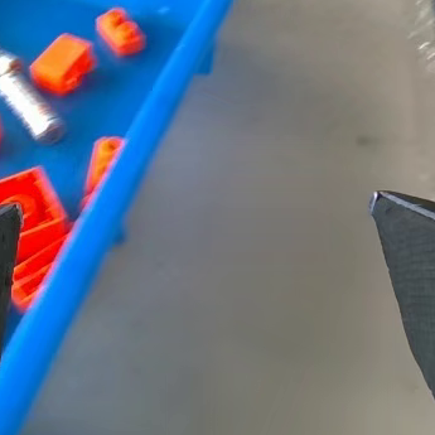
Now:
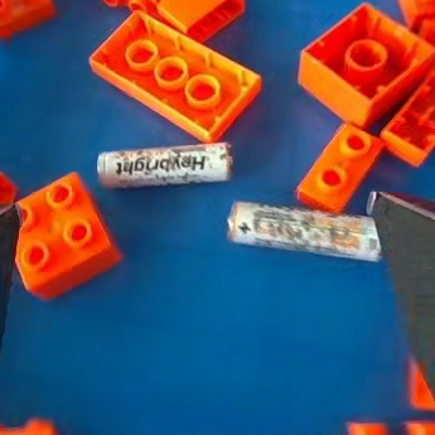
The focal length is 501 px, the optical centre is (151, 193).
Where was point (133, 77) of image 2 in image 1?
out of view
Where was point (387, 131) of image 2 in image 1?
hidden
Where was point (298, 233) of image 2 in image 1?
out of view
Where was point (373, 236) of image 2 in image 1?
out of view
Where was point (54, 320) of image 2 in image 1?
out of view
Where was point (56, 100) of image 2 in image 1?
out of view
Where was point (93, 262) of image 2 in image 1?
out of view
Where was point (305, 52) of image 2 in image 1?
out of view
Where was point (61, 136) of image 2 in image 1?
out of view
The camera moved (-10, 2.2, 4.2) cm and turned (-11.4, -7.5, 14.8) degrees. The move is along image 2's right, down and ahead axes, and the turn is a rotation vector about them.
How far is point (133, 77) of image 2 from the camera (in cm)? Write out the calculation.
In image 1: out of view, so can't triangulate
Depth by eye: about 19.2 cm
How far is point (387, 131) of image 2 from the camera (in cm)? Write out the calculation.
In image 1: hidden, so can't triangulate
Depth by eye: about 15.7 cm
